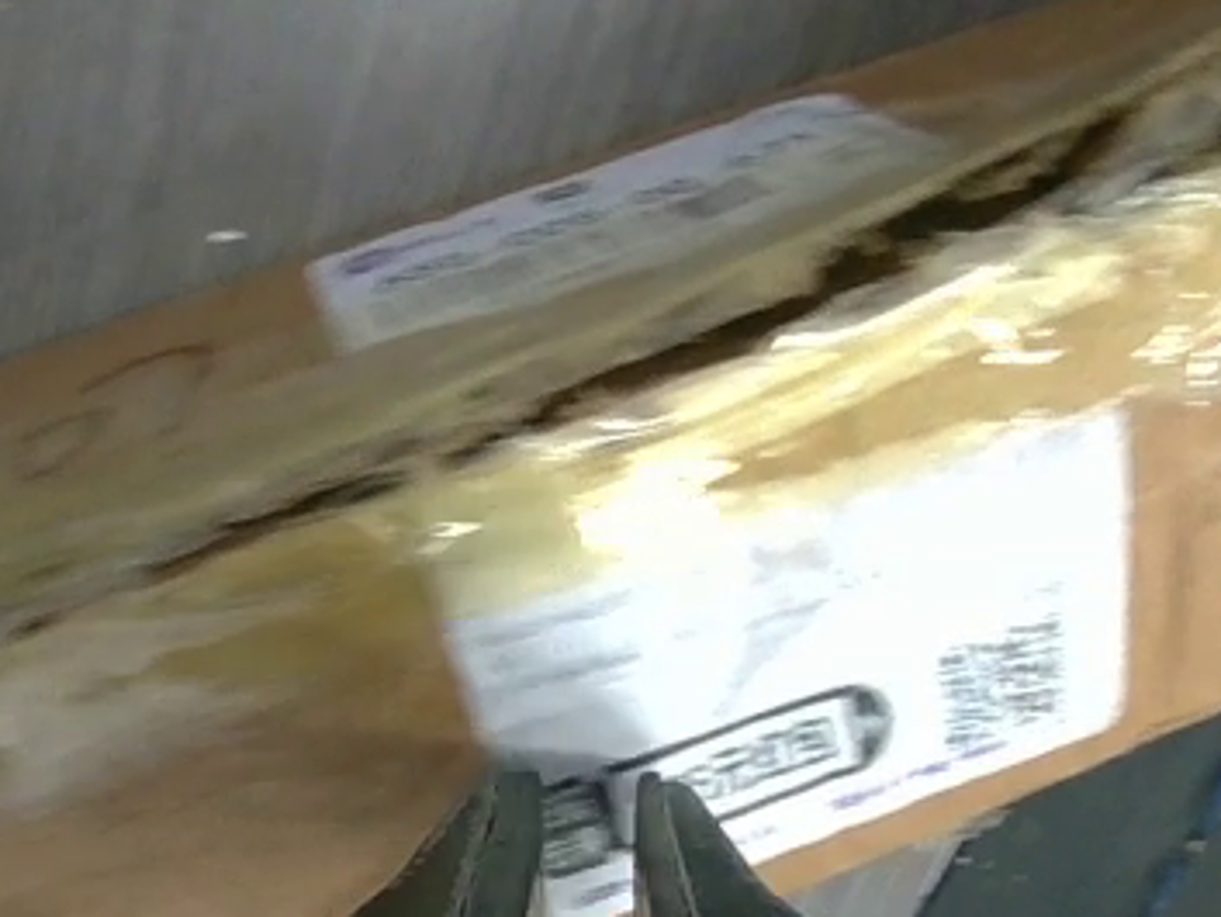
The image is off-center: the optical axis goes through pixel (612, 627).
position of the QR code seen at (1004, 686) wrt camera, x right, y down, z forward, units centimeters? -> (4.6, 0.7, 15.9)
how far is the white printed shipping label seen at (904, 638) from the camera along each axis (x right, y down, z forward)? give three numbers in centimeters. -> (3.3, 0.1, 15.1)
